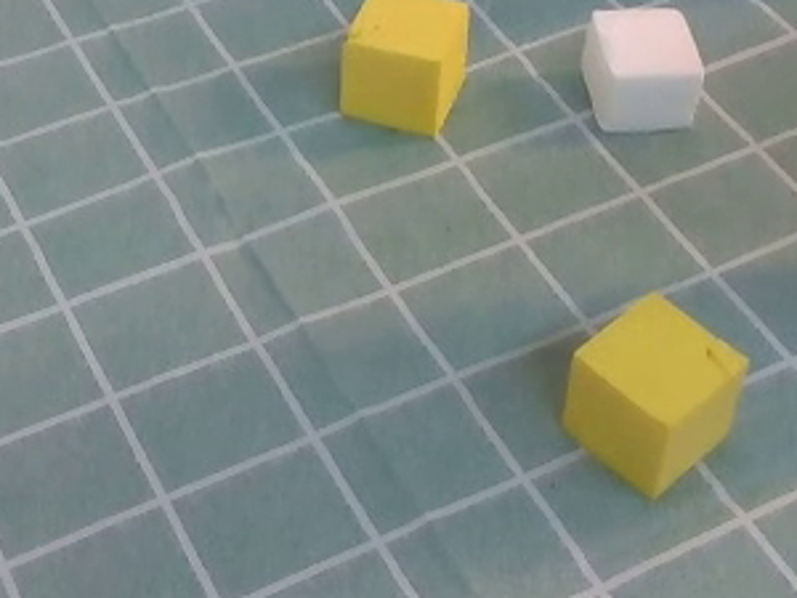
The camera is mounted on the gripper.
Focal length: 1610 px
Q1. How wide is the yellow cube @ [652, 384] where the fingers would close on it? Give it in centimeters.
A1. 5 centimeters.

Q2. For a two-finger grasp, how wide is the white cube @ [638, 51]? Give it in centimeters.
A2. 4 centimeters.

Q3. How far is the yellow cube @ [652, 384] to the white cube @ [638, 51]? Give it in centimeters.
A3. 15 centimeters.

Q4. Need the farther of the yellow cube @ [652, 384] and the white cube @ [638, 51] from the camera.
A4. The white cube.

